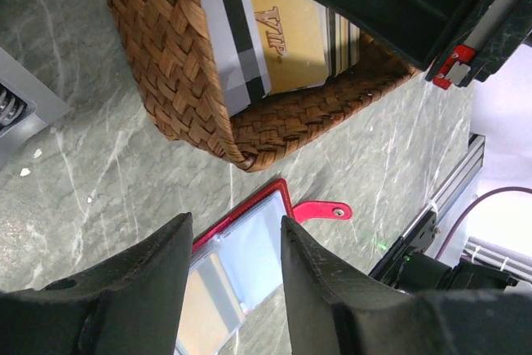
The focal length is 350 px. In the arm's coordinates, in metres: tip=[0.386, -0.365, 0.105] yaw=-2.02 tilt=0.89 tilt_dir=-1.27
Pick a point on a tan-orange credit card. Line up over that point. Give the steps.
Tan-orange credit card: at (288, 24)
Spot straight below the gripper: (143, 173)
Gap right in the image: about 0.085 m
Gap up in the image: about 0.086 m
Image right, in the arm's axes = (cos(yaw), sin(yaw)) = (cos(-2.02), sin(-2.02)) = (-0.434, -0.901)
Image up, in the arm's axes = (-sin(yaw), cos(yaw)) = (0.901, -0.434)
Move = gap right * image right + gap up * image up = 0.085 * (-0.434, -0.901) + 0.086 * (0.901, -0.434) = (0.041, -0.114) m
New position = tip + move = (0.386, -0.365) + (0.041, -0.114) = (0.427, -0.479) m
Length of the move = sqrt(0.041^2 + (-0.114)^2) = 0.121 m
Lined up to begin with (within 0.02 m)? 0.121 >= 0.02, so no
